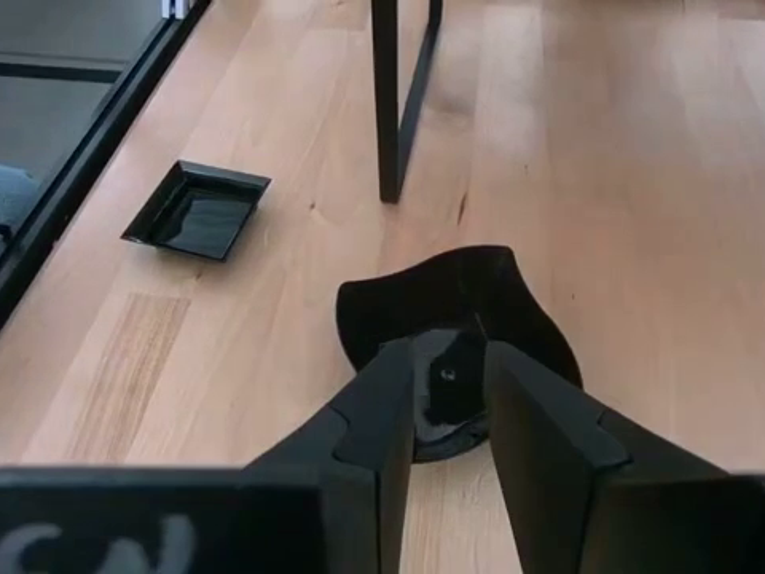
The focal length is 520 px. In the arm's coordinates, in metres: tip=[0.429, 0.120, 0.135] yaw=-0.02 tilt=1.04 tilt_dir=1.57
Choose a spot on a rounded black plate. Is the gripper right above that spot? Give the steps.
Rounded black plate: at (451, 326)
Going straight down, the gripper lands at: (434, 534)
Gap right in the picture: about 0.008 m
Gap up in the picture: about 0.076 m
Picture right, in the arm's axes = (cos(yaw), sin(yaw)) = (cos(-0.02), sin(-0.02)) = (1.000, -0.020)
Picture up, in the arm's axes = (-sin(yaw), cos(yaw)) = (0.020, 1.000)
Move = gap right * picture right + gap up * picture up = 0.008 * (1.000, -0.020) + 0.076 * (0.020, 1.000) = (0.010, 0.076) m
New position = tip + move = (0.429, 0.120) + (0.010, 0.076) = (0.439, 0.196) m
Distance to move = sqrt(0.010^2 + 0.076^2) = 0.077 m
Lined up (within 0.02 m)? 0.077 >= 0.02, so no
